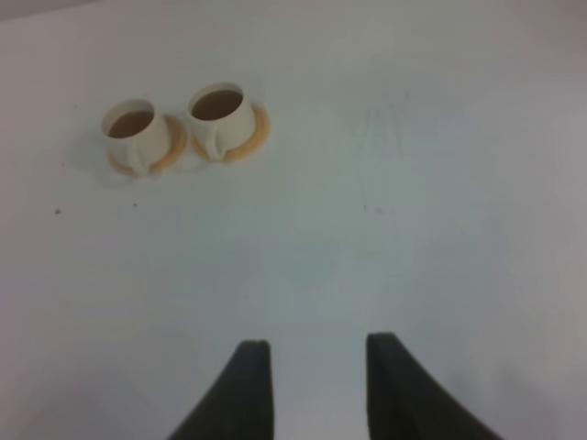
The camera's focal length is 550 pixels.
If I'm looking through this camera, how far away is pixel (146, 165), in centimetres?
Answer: Pixel (146, 165) sits about 50.6 centimetres away.
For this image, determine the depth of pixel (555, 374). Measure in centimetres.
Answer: That's 33.9 centimetres.
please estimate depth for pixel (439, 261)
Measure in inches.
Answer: Maybe 15.8 inches.
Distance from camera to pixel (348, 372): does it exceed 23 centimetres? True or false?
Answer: True.
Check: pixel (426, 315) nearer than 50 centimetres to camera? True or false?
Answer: True.
